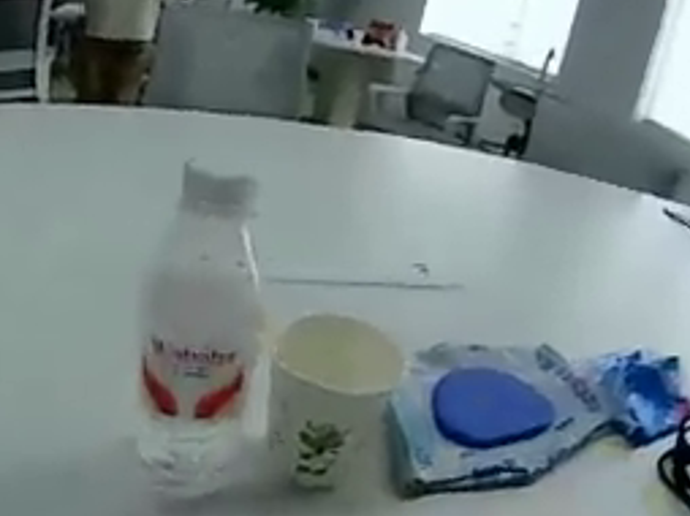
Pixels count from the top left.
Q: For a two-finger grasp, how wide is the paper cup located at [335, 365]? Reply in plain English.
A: The paper cup located at [335, 365] measures 5.6 centimeters across.
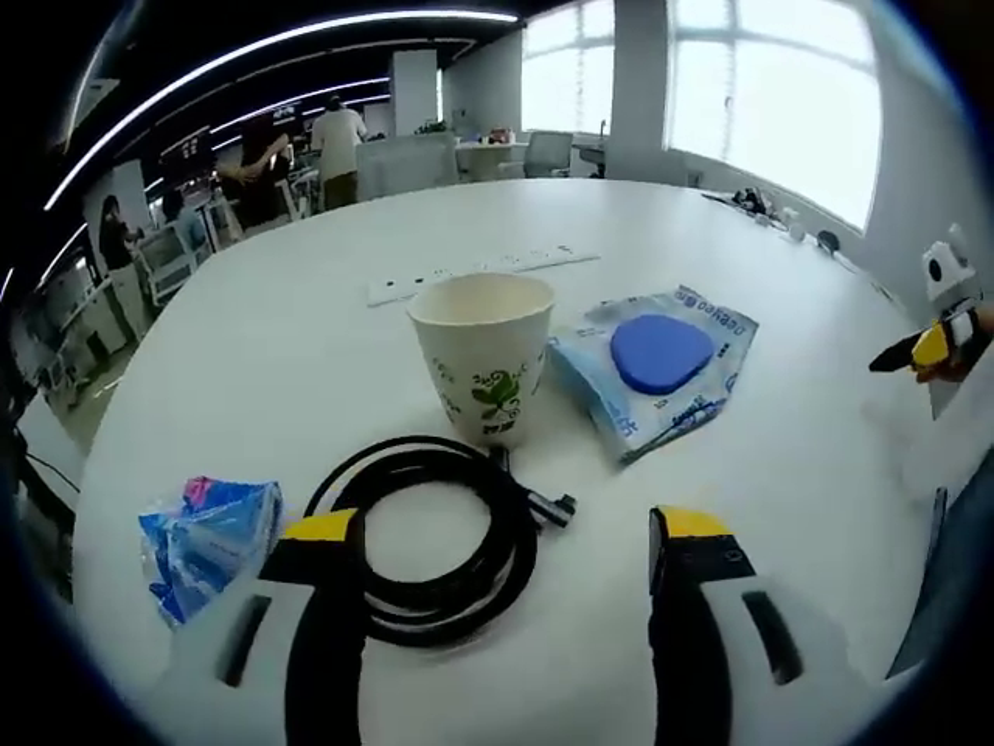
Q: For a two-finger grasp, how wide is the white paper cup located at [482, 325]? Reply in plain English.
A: The white paper cup located at [482, 325] measures 5.8 centimeters across.
